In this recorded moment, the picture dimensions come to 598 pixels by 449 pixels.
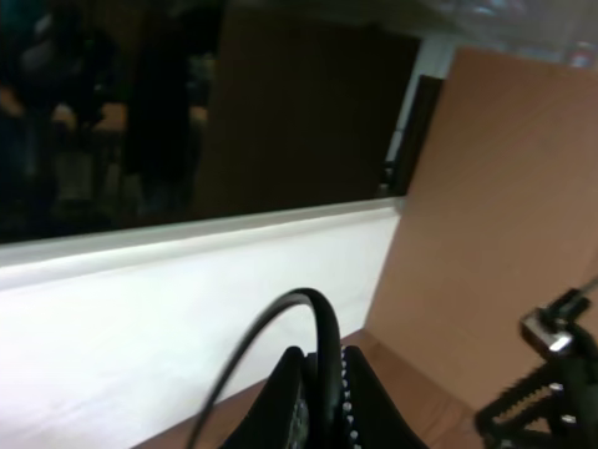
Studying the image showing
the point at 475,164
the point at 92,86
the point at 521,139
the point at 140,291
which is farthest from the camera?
the point at 475,164

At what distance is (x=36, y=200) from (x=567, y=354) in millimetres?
572

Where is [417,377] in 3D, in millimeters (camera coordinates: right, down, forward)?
(306, 391, 1017)

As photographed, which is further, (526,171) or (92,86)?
(526,171)

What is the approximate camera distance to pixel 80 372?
1.805ft

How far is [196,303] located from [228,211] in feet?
0.529

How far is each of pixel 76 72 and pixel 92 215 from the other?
0.177 metres

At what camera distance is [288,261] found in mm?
777

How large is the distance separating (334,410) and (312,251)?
74.7 cm

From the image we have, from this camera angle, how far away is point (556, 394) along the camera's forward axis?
0.273 m

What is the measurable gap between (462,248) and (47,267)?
0.801 metres

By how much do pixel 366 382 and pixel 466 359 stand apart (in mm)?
1006

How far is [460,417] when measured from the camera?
3.012ft

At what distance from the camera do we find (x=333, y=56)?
72.0 centimetres

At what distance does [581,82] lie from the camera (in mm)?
712

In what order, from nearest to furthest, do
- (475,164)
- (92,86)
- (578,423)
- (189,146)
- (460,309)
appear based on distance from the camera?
(578,423)
(92,86)
(189,146)
(475,164)
(460,309)

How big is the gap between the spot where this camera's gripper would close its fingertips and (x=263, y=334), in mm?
748

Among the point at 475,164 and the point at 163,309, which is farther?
the point at 475,164

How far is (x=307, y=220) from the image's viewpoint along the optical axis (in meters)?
0.781

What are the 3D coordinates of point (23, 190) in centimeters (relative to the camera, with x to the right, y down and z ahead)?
(-31.5, -3.9, 47.9)

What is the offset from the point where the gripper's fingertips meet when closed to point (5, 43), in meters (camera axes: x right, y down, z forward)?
(-0.297, -0.215, 0.323)

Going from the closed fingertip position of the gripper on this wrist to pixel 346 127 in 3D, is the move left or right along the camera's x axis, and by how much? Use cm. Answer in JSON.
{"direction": "right", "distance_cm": 9.4}

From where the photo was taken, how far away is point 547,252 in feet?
2.602

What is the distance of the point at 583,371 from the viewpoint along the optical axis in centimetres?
27.3

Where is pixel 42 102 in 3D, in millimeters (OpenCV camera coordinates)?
(-281, -134, 459)

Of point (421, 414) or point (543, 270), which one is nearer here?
point (543, 270)

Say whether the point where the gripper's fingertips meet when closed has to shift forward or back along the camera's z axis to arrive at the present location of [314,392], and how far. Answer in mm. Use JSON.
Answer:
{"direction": "back", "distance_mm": 18}
